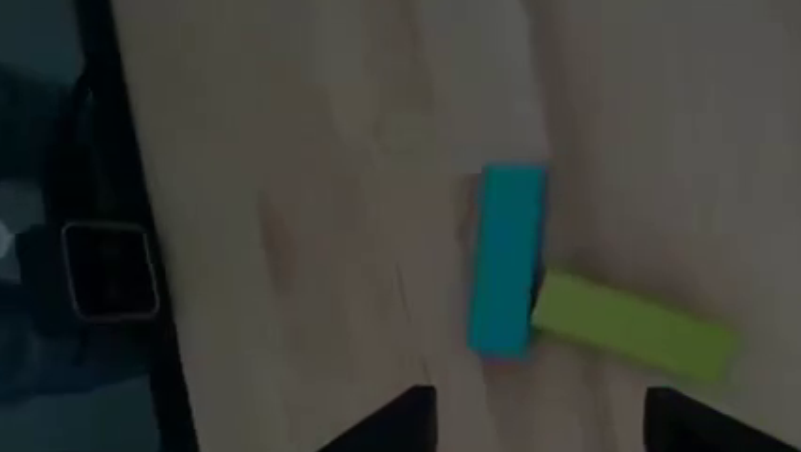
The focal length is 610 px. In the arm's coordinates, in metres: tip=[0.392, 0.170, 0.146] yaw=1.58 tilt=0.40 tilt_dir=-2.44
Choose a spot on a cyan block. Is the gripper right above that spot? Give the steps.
Cyan block: pixel (510, 260)
Where the gripper would land: (603, 331)
Error right in the picture ~ -0.038 m
Error up in the picture ~ 0.028 m
Picture right, in the arm's axes = (cos(yaw), sin(yaw)) = (cos(1.58), sin(1.58)) = (-0.009, 1.000)
Picture up, in the arm's axes = (-sin(yaw), cos(yaw)) = (-1.000, -0.009)
Move = error right * picture right + error up * picture up = -0.038 * (-0.009, 1.000) + 0.028 * (-1.000, -0.009) = (-0.028, -0.038) m
Target = tip + move = (0.392, 0.170) + (-0.028, -0.038) = (0.364, 0.132) m
Length of the move = sqrt((-0.028)**2 + (-0.038)**2) = 0.047 m
Lined up (within 0.02 m)? 0.047 >= 0.02, so no
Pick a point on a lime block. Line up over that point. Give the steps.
Lime block: pixel (634, 326)
Where the gripper would land: (603, 331)
Error right in the picture ~ 0.012 m
Error up in the picture ~ 0.003 m
Picture right, in the arm's axes = (cos(yaw), sin(yaw)) = (cos(1.58), sin(1.58)) = (-0.009, 1.000)
Picture up, in the arm's axes = (-sin(yaw), cos(yaw)) = (-1.000, -0.009)
Move = error right * picture right + error up * picture up = 0.012 * (-0.009, 1.000) + 0.003 * (-1.000, -0.009) = (-0.003, 0.012) m
Target = tip + move = (0.392, 0.170) + (-0.003, 0.012) = (0.389, 0.182) m
Length of the move = sqrt((-0.003)**2 + 0.012**2) = 0.012 m
Already lined up (within 0.02 m)? 0.012 < 0.02, so yes
